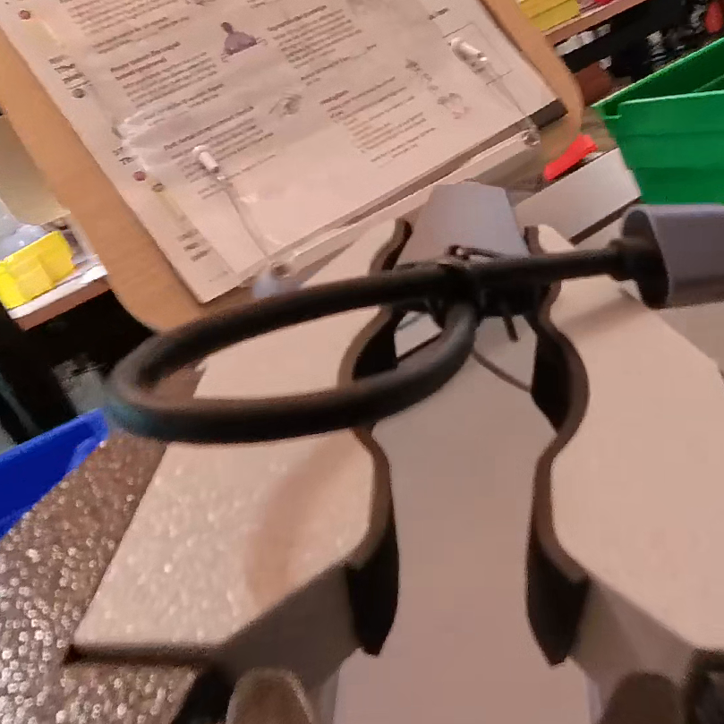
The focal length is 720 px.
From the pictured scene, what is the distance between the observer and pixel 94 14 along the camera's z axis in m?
0.448

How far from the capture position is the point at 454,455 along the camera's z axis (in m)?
0.370

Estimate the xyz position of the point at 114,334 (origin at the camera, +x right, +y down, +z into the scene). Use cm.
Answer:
(-57.6, -7.6, 185.0)

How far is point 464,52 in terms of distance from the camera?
1.578 ft

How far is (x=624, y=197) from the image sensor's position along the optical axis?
1.978 feet

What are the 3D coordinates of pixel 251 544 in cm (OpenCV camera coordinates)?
(-1.0, 1.8, 7.6)

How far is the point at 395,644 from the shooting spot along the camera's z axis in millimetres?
280

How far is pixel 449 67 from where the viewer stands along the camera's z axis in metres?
0.479

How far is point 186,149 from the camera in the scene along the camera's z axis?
1.436 ft

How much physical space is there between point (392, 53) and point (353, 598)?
46.5cm

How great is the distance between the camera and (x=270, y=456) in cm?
8.6

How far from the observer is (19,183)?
1591 mm

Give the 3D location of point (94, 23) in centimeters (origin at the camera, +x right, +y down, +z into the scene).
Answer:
(-15.7, -20.5, 44.7)
